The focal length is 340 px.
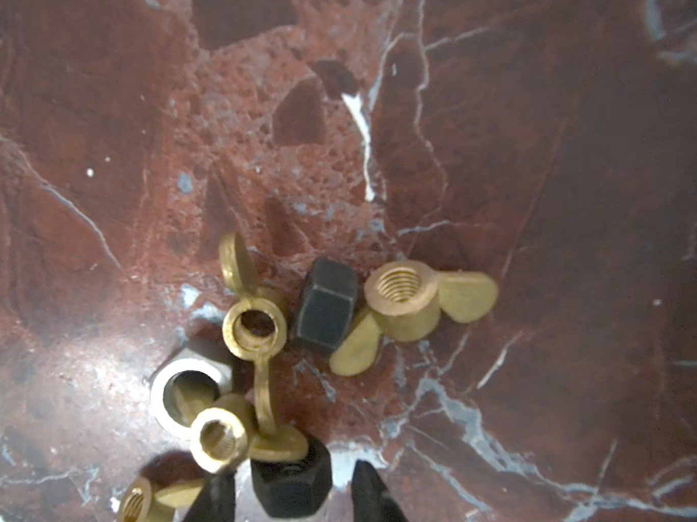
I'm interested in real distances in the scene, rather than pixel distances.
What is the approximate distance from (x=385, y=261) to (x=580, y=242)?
0.179 feet

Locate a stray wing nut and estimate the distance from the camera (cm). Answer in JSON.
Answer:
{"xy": [141, 516], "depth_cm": 8.8}

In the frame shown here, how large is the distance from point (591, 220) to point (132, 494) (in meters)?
0.154

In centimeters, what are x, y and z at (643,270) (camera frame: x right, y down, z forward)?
(8.2, 0.3, 11.2)

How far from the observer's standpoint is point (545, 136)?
0.340ft

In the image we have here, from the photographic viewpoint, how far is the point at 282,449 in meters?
0.083

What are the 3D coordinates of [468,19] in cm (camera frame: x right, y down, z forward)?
(3.0, -5.7, 9.7)

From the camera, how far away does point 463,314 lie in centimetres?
10.1

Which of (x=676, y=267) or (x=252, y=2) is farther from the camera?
(x=676, y=267)

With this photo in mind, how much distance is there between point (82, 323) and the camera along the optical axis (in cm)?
9.2

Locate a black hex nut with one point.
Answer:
(289, 496)

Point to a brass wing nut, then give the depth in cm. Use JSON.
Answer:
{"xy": [220, 441], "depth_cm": 8.2}

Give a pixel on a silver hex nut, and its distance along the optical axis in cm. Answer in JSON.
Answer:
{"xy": [178, 391], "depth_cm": 8.8}

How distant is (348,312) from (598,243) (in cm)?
7.6

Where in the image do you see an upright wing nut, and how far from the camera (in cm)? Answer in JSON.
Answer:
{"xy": [255, 327], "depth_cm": 9.8}

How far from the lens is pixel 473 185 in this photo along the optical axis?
0.103 metres

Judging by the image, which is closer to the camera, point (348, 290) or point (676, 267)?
point (348, 290)

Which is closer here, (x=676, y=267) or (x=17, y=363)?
(x=17, y=363)

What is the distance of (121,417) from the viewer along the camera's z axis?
0.317ft

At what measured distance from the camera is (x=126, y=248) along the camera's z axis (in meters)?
0.091

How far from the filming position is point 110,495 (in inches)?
3.90
